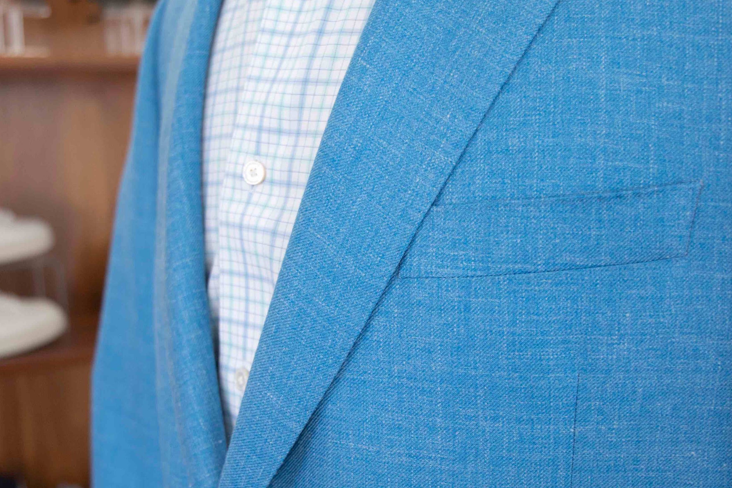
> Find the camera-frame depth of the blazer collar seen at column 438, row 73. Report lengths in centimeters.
37.0
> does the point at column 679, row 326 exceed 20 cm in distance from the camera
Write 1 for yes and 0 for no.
1
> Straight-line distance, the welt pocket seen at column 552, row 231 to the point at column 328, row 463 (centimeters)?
12.2
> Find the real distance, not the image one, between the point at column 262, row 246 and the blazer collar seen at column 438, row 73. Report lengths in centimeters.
11.5
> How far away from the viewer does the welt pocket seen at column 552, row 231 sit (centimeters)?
36.3
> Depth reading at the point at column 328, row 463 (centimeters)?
38.1
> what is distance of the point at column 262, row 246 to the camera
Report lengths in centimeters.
42.8
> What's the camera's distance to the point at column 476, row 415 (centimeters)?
37.0
